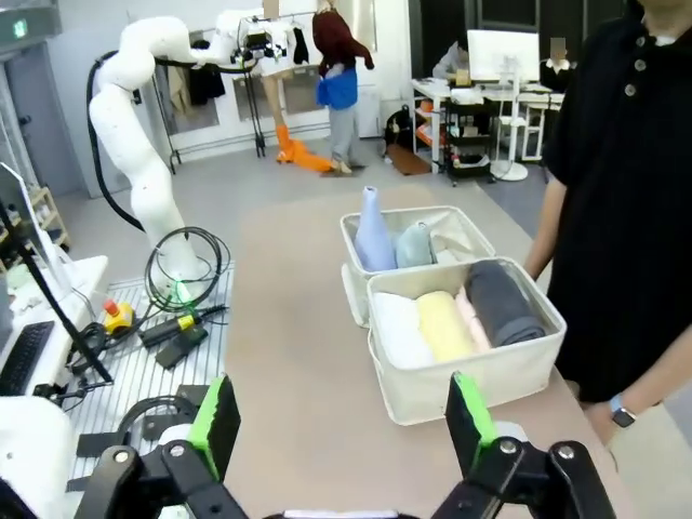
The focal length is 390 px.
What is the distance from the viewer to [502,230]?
2581 mm

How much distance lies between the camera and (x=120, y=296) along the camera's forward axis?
1.130 m

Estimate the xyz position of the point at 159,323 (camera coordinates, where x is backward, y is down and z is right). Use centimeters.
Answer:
(-101.0, 15.7, -52.5)

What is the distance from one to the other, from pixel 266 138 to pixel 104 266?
351.0 centimetres

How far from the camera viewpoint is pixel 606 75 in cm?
43.2

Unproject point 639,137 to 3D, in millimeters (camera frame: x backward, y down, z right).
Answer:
(-408, -178, 400)

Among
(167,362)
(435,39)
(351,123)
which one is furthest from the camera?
(435,39)

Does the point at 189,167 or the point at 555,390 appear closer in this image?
the point at 555,390

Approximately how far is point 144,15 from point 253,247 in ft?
12.668

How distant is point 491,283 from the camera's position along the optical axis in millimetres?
627

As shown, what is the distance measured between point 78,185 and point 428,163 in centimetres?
415.1

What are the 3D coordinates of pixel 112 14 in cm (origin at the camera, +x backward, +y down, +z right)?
(-303.7, -272.2, -250.9)

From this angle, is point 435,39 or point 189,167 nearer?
point 435,39

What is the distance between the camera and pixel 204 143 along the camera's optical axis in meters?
4.181

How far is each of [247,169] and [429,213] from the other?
134.44 inches

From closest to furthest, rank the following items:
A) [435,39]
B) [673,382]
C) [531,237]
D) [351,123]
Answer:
[673,382] < [531,237] < [351,123] < [435,39]

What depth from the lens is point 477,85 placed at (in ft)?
9.478

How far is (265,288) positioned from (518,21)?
459.3 centimetres

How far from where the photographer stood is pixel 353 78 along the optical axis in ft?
9.873

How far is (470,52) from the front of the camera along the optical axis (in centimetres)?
260.3

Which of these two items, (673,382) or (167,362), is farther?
(167,362)

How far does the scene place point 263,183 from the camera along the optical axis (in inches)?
141.62

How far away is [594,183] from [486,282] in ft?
0.804
